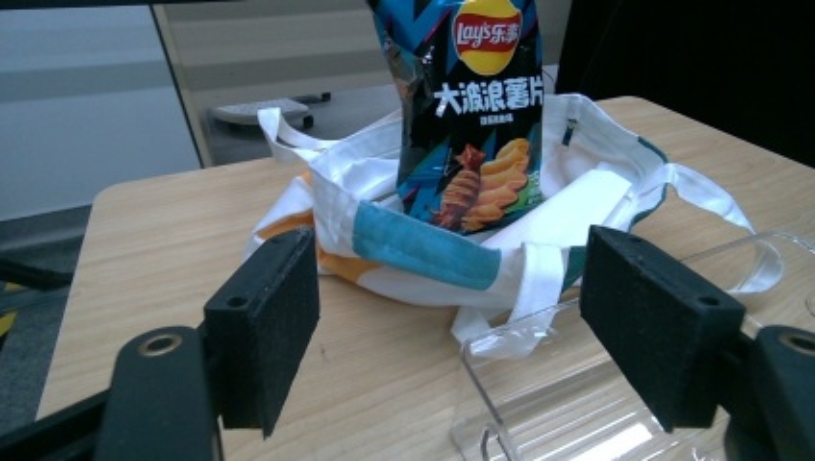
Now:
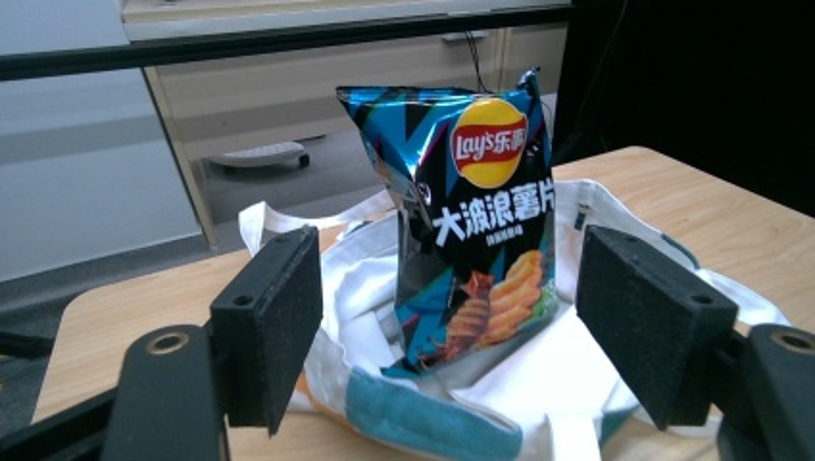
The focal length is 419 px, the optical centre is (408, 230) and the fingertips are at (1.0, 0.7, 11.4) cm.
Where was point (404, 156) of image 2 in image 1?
[411, 34]
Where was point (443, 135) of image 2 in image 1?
[446, 19]
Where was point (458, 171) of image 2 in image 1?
[458, 55]
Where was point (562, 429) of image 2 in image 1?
[534, 250]
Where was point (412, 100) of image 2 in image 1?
out of view
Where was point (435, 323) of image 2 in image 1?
[431, 193]
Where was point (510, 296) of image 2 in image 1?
[499, 175]
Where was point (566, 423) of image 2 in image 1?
[538, 247]
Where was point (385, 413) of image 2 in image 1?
[387, 239]
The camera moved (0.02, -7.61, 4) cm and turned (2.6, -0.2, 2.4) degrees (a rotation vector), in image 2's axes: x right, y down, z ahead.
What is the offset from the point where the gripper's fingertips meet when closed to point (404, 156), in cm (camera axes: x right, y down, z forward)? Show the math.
Match in image 1: (411, 34)
Lens distortion: small
Without the rotation = (411, 34) rotated by (-2.6, 0.2, -2.4) degrees = (405, 57)
Parallax in y = 57 - 156 = -99 px
Pixels from centre = 57 - 230 = -173 px
Depth = (focal length * move down - pixels from centre * move ahead) / parallax = (419 * (-7.61) - (-173) * 4) / (-99) = (-3188.59 - (-692)) / (-99) = -2496.59 / (-99) = 25.2 cm
Right of the camera = (x - centre x) * depth / focal length = (404 - 408) * 25.2 / 419 = -0.2 cm
Down from the camera = (y - centre y) * depth / focal length = (156 - 230) * 25.2 / 419 = -4.5 cm
Offset = (right, down, depth) - fingertips = (-0.2, -4.5, 25.2) - (1.0, 0.7, 11.4) = (-1.2, -5.2, 13.8) cm
Would the fingertips close on that exact spot? no
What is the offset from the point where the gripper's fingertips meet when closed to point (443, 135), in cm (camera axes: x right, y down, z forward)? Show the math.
Match in image 1: (446, 19)
Lens distortion: small
Without the rotation = (446, 19) rotated by (-2.6, 0.2, -2.4) degrees = (438, 41)
Parallax in y = 41 - 135 = -94 px
Pixels from centre = 41 - 230 = -189 px
Depth = (focal length * move down - pixels from centre * move ahead) / parallax = (419 * (-7.61) - (-189) * 4) / (-94) = (-3188.59 - (-756)) / (-94) = -2432.59 / (-94) = 25.9 cm
Right of the camera = (x - centre x) * depth / focal length = (443 - 408) * 25.9 / 419 = 2.2 cm
Down from the camera = (y - centre y) * depth / focal length = (135 - 230) * 25.9 / 419 = -5.9 cm
Offset = (right, down, depth) - fingertips = (2.2, -5.9, 25.9) - (1.0, 0.7, 11.4) = (1.2, -6.6, 14.5) cm
Would the fingertips close on that exact spot? no
